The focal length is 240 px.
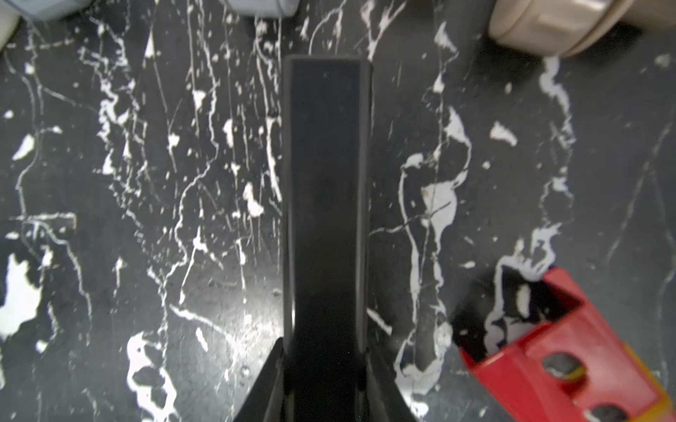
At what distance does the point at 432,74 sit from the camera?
0.316 ft

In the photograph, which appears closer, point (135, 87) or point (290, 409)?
point (290, 409)

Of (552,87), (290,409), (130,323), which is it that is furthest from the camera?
(130,323)

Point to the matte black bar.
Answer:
(326, 183)

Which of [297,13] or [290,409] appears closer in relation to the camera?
[290,409]

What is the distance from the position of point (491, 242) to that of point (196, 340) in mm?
139

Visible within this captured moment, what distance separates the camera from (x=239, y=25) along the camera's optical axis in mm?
104

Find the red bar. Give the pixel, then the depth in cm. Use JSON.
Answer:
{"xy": [571, 346], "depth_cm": 7.5}

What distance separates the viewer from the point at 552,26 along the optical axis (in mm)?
76

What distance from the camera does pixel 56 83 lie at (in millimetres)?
115

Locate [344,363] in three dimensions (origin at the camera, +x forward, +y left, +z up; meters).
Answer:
(0.071, -0.004, -0.042)

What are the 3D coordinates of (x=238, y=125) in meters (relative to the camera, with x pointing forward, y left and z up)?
(0.106, 0.041, 0.037)

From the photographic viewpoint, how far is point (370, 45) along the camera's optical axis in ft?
0.32

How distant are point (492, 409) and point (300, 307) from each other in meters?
0.10

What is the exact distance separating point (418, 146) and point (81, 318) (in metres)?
0.18

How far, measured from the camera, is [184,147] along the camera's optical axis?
0.359ft

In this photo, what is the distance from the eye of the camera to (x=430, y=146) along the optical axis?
0.10 m

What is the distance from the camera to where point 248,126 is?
0.11 meters

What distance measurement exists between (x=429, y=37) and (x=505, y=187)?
65 mm
